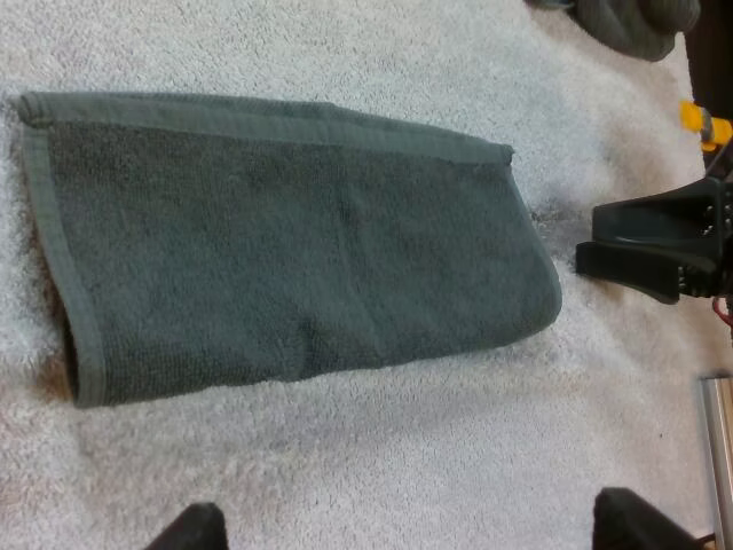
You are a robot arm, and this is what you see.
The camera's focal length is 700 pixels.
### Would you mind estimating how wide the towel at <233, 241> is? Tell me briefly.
Around 137mm, I'd say.

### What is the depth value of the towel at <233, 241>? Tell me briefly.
Around 306mm.

